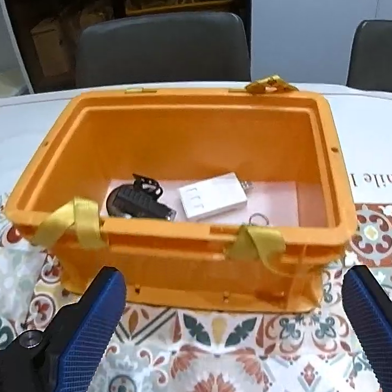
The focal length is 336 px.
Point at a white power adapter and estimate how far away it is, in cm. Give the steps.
Pixel: (212, 197)
Edge pixels: (183, 205), (243, 187)
Size in the image = √((243 − 183)² + (205 − 187)²) = 63 px
Real size ≈ 7.7 cm
Distance = focal length × real size ÷ size in the image = 336 × 7.7 ÷ 63 = 41.1 cm
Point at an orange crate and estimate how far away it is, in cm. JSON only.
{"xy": [186, 200], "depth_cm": 39.8}
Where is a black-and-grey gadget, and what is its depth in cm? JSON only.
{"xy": [136, 201], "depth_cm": 36.0}
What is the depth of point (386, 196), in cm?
43.9
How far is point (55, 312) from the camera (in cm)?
32.5
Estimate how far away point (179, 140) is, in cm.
39.3
